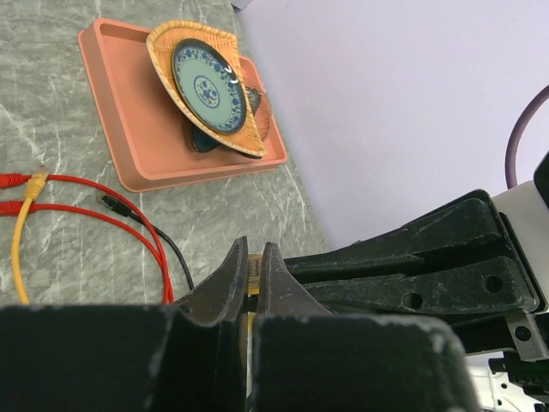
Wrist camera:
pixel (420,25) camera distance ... 607 mm
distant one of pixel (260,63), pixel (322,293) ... pixel (260,63)
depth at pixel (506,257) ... 141 mm
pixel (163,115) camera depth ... 495 mm
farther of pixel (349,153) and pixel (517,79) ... pixel (349,153)
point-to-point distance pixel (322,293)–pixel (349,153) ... 627 mm
